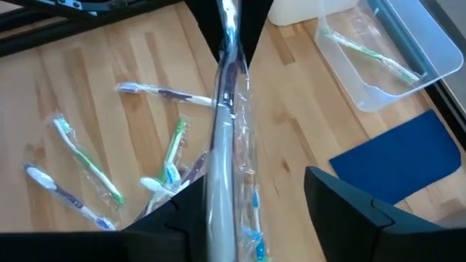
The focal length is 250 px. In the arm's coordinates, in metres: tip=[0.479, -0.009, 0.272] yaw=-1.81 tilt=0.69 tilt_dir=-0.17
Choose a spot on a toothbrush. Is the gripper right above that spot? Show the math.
Toothbrush: at (62, 126)
Where the gripper would land: (264, 209)
Gap right in the image ≈ -0.322 m
Gap up in the image ≈ 0.127 m
Image right, in the arm's axes = (cos(yaw), sin(yaw)) = (cos(-1.81), sin(-1.81)) = (-0.237, -0.972)
Image up, in the arm's axes = (-sin(yaw), cos(yaw)) = (0.972, -0.237)
Move = gap right × image right + gap up × image up = -0.322 × (-0.237, -0.972) + 0.127 × (0.972, -0.237) = (0.200, 0.283) m
Goal = tip + move = (0.479, -0.009) + (0.200, 0.283) = (0.679, 0.274) m
Length of the move = √(0.200² + 0.283²) = 0.347 m
Lined up (within 0.02 m)? 0.347 ≥ 0.02, so no
